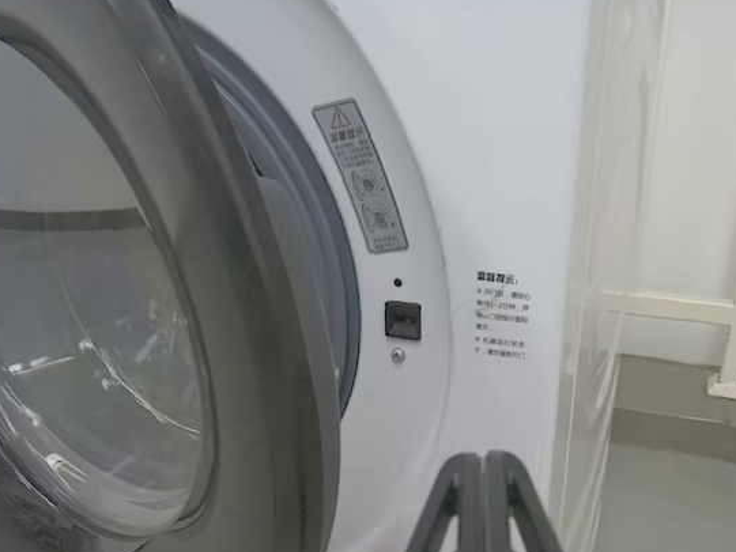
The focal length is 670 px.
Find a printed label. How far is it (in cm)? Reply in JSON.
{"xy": [343, 128], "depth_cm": 35.3}
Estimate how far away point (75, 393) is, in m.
0.51
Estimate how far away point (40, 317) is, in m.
0.50
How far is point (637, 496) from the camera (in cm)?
99.4
